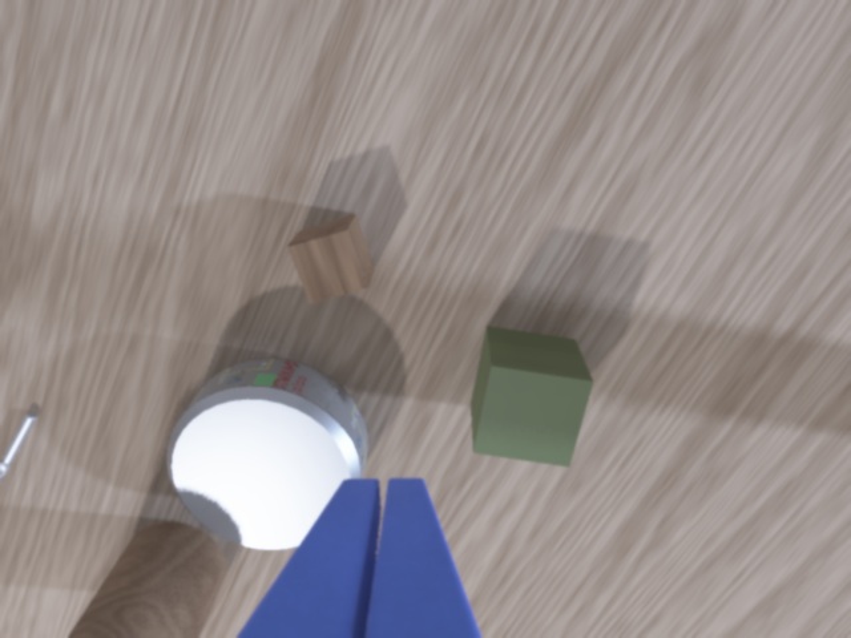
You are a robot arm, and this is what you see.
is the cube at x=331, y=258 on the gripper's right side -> Nope
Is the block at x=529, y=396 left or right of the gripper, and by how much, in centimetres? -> About 4.4 centimetres right, I think.
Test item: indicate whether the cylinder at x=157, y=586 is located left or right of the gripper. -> Left for the cylinder at x=157, y=586.
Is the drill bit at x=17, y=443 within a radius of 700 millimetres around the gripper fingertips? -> Yep
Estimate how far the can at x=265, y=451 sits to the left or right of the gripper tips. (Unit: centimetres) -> Around 6.4 centimetres left.
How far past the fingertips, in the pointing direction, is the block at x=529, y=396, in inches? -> The block at x=529, y=396 is 5.7 inches ahead.
